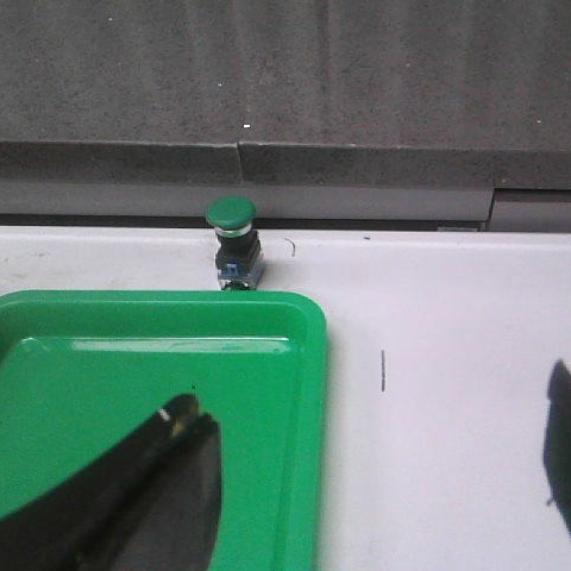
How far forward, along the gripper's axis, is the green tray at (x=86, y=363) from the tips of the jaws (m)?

0.29

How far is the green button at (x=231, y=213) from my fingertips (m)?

0.37

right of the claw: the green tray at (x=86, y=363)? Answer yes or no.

no

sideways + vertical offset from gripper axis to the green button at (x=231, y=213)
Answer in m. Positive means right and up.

(-0.11, -0.05)

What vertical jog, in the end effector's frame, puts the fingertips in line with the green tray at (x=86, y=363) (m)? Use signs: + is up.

-0.15

